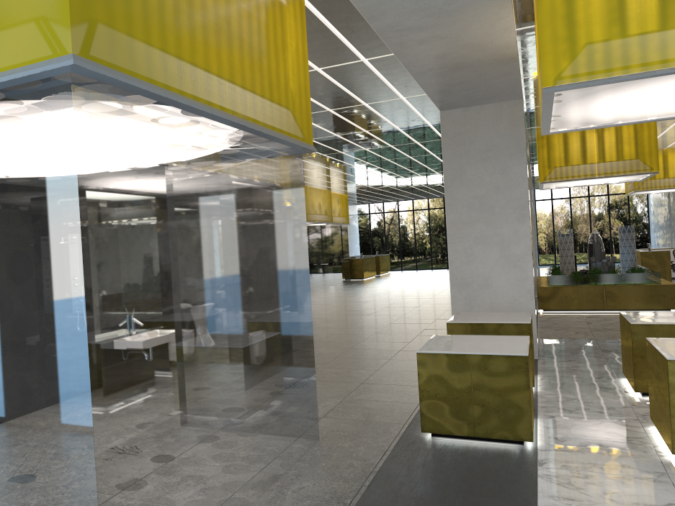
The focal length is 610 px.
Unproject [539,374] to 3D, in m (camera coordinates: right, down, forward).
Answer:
(3.58, 2.23, 12.36)

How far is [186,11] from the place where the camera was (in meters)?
5.20

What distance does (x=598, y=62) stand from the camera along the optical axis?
7191 millimetres

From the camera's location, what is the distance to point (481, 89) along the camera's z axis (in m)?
12.5

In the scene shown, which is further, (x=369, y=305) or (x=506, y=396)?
(x=369, y=305)

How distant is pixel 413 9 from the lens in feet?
25.5

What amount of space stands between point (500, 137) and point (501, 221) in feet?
5.77

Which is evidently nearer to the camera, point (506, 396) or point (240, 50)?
point (240, 50)

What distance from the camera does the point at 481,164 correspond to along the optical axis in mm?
14041

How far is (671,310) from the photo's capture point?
21.3 m

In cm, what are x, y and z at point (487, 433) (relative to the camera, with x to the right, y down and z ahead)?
(178, 224, 820)

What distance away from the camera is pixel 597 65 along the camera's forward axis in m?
7.20

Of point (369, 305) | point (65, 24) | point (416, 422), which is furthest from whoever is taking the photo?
point (369, 305)

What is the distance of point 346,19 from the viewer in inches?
366

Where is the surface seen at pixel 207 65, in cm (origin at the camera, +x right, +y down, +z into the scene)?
(-118, -172, 552)

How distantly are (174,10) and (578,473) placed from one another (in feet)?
20.6

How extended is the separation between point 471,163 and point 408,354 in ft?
14.5

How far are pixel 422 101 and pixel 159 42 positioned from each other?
37.6 feet

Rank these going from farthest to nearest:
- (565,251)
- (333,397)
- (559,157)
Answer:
(565,251)
(559,157)
(333,397)

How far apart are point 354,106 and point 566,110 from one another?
7265mm

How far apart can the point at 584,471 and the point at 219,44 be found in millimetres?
5940

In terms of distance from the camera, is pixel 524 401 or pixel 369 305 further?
pixel 369 305

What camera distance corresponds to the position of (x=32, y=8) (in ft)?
12.4
